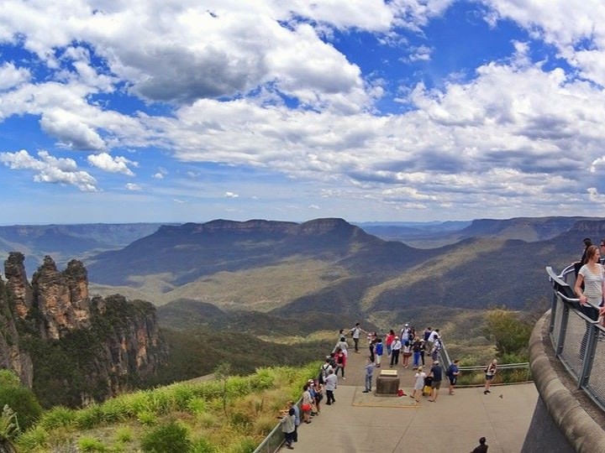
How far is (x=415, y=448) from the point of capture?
566 inches

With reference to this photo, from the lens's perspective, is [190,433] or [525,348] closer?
[190,433]

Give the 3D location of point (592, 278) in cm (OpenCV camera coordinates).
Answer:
(466, 83, 816)

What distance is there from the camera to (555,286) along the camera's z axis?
8973mm

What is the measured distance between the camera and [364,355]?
1028 inches

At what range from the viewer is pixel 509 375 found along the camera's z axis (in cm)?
2085

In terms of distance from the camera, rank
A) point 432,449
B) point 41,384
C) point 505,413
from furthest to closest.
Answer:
point 41,384 > point 505,413 > point 432,449

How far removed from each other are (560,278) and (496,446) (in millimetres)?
7408

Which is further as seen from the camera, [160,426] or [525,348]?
[525,348]

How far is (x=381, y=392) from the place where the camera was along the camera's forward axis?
19.4 metres

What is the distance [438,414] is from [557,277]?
9889 mm

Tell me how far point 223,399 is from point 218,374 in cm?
179

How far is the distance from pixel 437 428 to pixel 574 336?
9162 mm

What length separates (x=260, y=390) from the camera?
872 inches

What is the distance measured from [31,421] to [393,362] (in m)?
15.4

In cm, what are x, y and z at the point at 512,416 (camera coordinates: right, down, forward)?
(688, 622, 1662)

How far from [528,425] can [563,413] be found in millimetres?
10539

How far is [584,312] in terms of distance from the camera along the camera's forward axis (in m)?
7.51

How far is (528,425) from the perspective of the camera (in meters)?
15.7

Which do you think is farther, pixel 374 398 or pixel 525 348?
pixel 525 348

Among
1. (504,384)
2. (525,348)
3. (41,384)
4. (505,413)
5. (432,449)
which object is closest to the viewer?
(432,449)

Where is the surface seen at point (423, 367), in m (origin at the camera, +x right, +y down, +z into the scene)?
(5.43, 6.33, 22.71)

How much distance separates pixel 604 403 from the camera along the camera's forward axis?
6351 millimetres
